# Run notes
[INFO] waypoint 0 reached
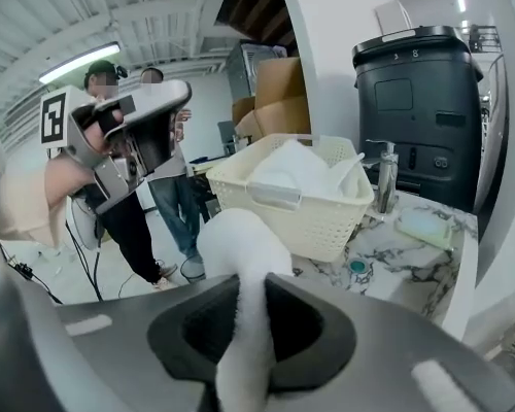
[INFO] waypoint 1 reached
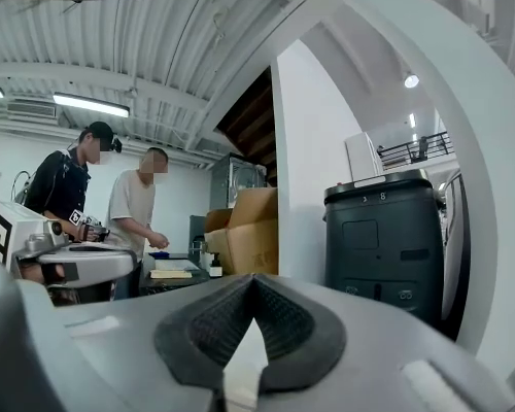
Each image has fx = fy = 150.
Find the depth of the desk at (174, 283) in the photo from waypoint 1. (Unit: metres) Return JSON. {"estimate_m": 0.667}
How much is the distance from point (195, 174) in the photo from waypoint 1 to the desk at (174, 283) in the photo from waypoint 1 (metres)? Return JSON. {"estimate_m": 3.186}
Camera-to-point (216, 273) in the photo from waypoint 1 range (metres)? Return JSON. {"estimate_m": 0.855}
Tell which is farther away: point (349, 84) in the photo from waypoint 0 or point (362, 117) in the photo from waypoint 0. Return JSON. {"estimate": "point (349, 84) in the photo from waypoint 0"}
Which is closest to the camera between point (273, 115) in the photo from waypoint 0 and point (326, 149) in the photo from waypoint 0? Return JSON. {"estimate": "point (326, 149) in the photo from waypoint 0"}
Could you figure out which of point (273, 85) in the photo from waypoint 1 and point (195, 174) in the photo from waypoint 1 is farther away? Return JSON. {"estimate": "point (195, 174) in the photo from waypoint 1"}
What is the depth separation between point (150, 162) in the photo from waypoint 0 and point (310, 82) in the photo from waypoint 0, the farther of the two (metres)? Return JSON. {"estimate_m": 0.482}
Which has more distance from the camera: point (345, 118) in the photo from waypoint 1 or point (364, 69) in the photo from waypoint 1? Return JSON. {"estimate": "point (364, 69) in the photo from waypoint 1"}
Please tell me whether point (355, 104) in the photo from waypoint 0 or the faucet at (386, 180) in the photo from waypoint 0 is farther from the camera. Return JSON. {"estimate": "point (355, 104) in the photo from waypoint 0"}
